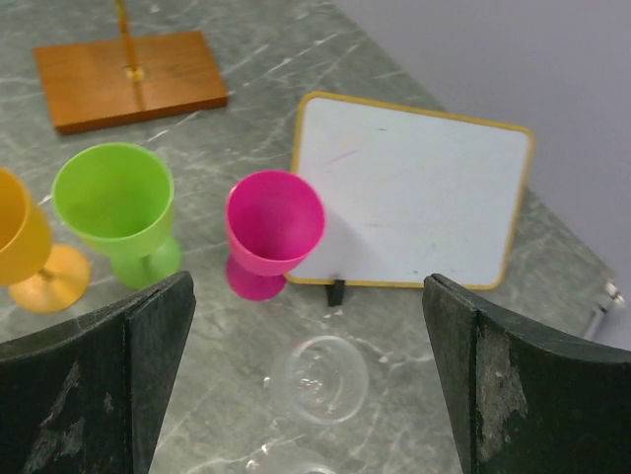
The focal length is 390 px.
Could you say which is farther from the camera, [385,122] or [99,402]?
[385,122]

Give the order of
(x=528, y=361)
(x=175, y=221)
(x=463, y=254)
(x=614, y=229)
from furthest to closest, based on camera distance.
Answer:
1. (x=614, y=229)
2. (x=463, y=254)
3. (x=175, y=221)
4. (x=528, y=361)

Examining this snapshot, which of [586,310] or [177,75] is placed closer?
[177,75]

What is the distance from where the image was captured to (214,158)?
0.506 meters

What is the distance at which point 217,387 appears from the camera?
410 millimetres

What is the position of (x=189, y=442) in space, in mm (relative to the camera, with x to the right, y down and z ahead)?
(-134, 209, 385)

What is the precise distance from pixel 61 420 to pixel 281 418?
381 mm

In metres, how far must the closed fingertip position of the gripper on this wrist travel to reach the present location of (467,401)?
0.068

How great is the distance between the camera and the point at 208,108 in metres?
0.528

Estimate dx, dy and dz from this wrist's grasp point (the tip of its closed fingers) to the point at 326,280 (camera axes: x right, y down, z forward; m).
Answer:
(0.008, 0.038, 0.306)

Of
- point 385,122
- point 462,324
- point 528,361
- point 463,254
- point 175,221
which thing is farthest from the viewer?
point 463,254

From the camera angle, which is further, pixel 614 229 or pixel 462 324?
pixel 614 229

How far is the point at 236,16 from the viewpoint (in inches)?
23.84

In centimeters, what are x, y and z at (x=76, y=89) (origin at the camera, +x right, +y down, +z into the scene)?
(-30.2, -17.7, 47.0)

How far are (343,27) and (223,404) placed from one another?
605mm

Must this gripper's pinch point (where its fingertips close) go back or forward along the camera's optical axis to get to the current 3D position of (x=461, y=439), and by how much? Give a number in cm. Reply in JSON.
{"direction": "back", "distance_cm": 3.8}

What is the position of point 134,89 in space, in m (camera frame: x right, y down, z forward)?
(-0.241, -0.185, 0.491)

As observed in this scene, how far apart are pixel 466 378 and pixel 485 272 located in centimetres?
43.6

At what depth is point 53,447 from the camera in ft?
0.233

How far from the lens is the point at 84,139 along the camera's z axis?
0.470 m

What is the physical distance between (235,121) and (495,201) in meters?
0.361

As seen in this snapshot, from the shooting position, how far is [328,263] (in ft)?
1.481

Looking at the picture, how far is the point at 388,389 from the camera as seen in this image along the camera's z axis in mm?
456

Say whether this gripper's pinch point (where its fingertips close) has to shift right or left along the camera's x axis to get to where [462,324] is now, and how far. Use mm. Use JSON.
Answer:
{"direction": "right", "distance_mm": 43}

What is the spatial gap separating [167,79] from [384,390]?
0.480m

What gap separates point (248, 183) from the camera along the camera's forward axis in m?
0.331

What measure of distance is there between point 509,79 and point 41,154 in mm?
617
